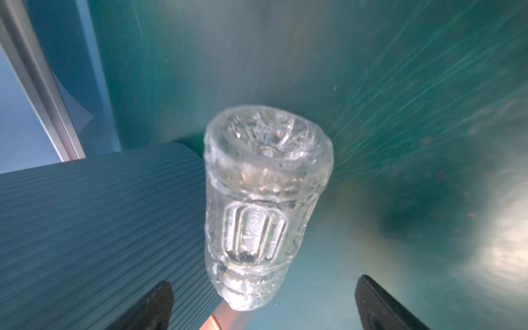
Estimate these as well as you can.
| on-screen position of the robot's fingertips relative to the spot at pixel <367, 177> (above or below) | below |
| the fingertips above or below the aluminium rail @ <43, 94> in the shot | below |
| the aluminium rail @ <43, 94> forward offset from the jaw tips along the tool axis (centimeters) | 18.1 |
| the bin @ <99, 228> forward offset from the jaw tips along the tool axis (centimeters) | 3.9 |
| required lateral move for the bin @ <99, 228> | left |
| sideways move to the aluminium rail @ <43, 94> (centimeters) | left by 25.5 |
